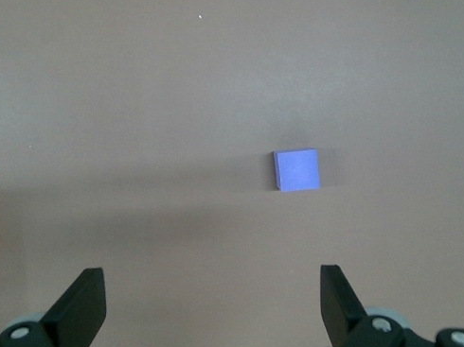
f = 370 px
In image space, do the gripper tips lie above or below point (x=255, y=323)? Above.
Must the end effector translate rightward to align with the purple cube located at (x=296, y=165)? Yes.
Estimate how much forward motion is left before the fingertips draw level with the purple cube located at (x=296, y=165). ~15.4 inches.
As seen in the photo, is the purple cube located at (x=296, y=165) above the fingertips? Yes.
